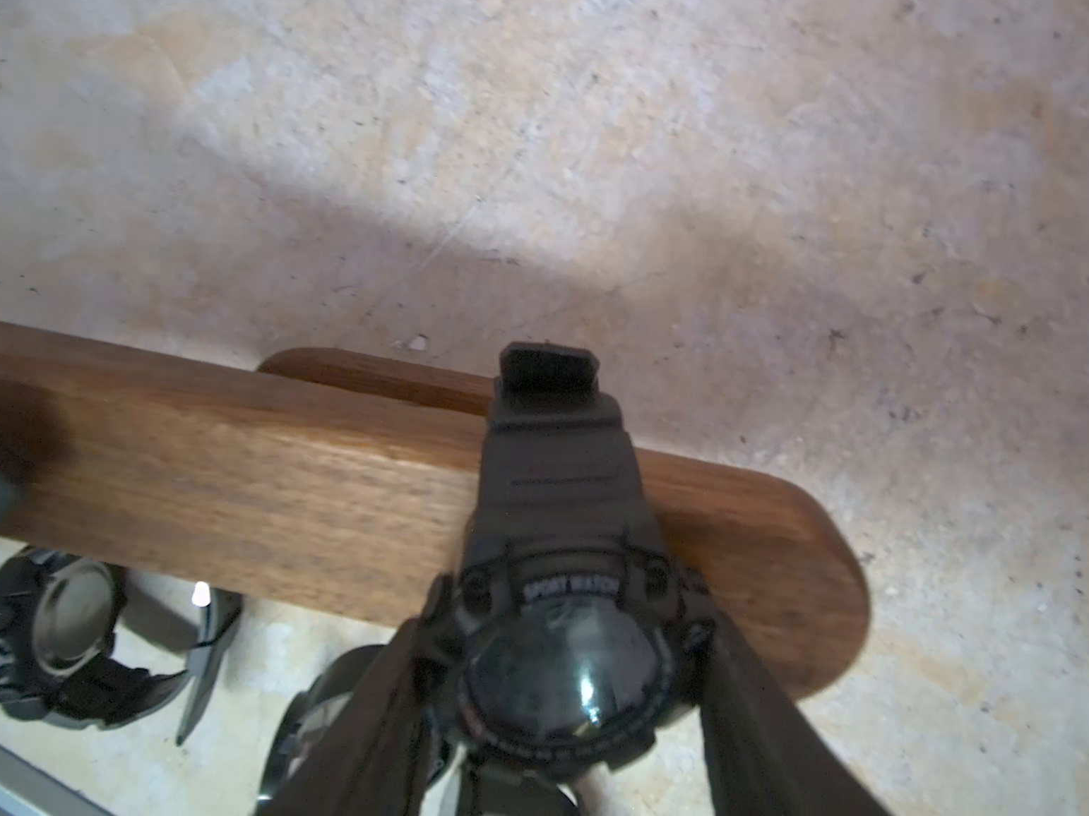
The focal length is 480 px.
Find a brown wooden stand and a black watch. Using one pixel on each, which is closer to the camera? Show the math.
Brown wooden stand: pixel (294, 490), depth ≈ 10.4 cm
Black watch: pixel (572, 623), depth ≈ 7.9 cm
Depths: 7.9 < 10.4
Answer: black watch
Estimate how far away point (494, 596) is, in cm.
7.6
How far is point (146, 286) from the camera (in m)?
0.195
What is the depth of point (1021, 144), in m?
0.165
